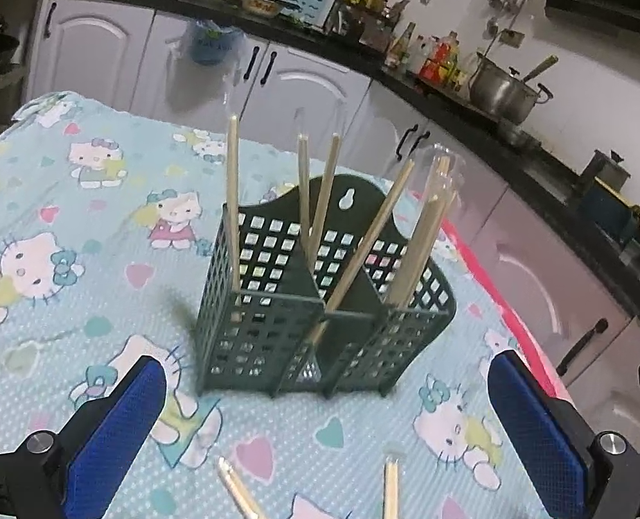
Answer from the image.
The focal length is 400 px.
In this image, which is closer: the spot at [597, 102] or the green holder seen at [322, 321]?

the green holder seen at [322, 321]

How far back from the lens is the spot at [567, 189]?

34.2 in

What is the distance between the spot at [183, 56] and the green holder seen at [322, 321], measured point to point?

49.0 in

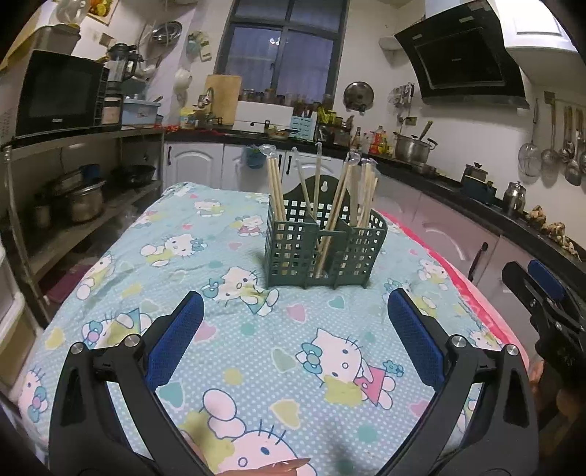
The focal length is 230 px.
In this image, which is closer: the spot at [218, 403] or the green holder seen at [323, 245]?

the spot at [218, 403]

How far back from the lens is the worktop seen at [205, 256]?

14.6 in

What is the distance between the green holder seen at [323, 245] and the worktop seen at [205, 256], measured point to point?

8.0 in

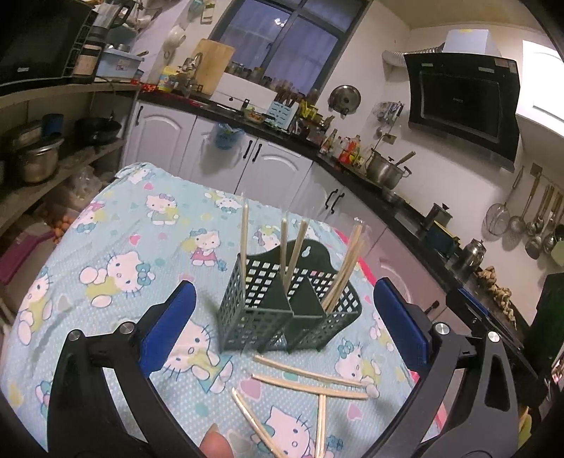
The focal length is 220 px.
In this image, which is closer: the blue cartoon-cat cloth seen at [123, 247] or the spot at [251, 227]?

the blue cartoon-cat cloth seen at [123, 247]

How far back from the lens is the spot at [148, 112]?

40.0 in

What is the distance between the dark green slotted utensil holder seen at [279, 317] and the blue cartoon-cat cloth seen at [123, 247], measured point to point?

11.4 in

